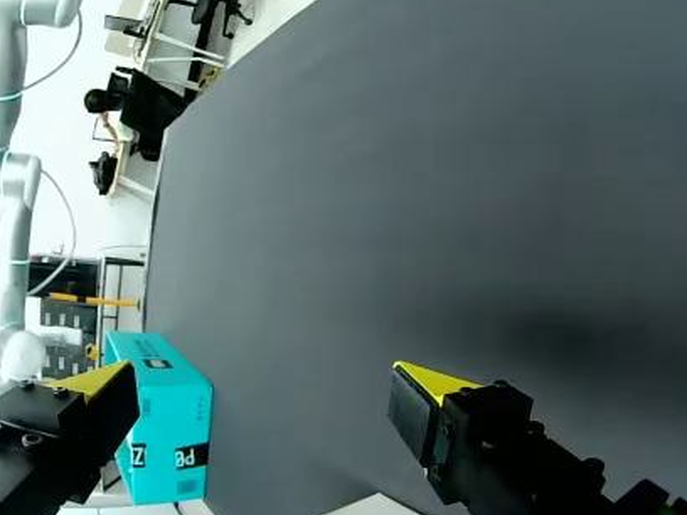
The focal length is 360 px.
Pixel 74,204 appears at a camera distance of 2.49 meters.
The camera is separated from the teal shoebox at 164,419 by 0.54 meters.
Pixel 340,108 appears at a camera distance of 0.43 meters.
The actual distance between the teal shoebox at 164,419 and pixel 473,323 is close to 0.55 meters.
For pixel 113,95 versus pixel 81,254, the deeper object is pixel 81,254.
Looking at pixel 140,162 and pixel 344,233, the camera sits closer to pixel 344,233.
